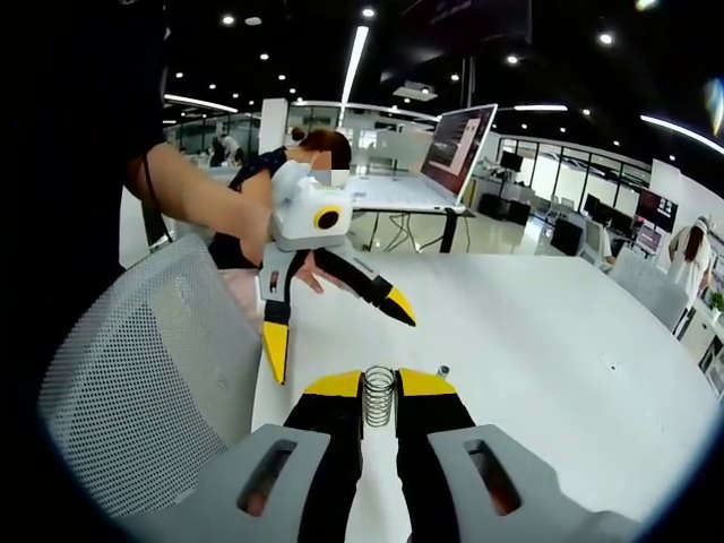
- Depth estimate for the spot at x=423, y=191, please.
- approximately 57.1 cm
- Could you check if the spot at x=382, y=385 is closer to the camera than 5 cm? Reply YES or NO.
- NO
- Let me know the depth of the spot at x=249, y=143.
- approximately 438.8 cm
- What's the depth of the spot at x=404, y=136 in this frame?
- approximately 477.6 cm
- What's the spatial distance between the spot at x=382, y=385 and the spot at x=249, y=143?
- approximately 585.2 cm
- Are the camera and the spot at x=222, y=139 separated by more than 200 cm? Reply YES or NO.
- YES
